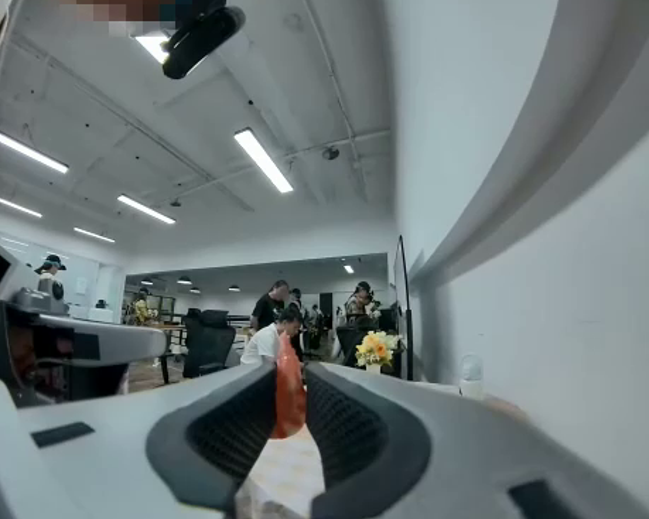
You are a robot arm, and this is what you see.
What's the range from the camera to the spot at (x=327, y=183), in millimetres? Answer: Depth: 3471 mm.
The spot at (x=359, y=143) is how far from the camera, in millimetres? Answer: Somewhere near 2455 mm.
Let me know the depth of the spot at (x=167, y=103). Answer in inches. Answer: The depth is 70.3 in.
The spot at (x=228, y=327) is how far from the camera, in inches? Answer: 70.6 in or so.
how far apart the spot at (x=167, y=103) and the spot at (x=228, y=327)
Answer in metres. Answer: 2.718 m
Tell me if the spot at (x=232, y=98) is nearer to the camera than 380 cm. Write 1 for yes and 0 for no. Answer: 1
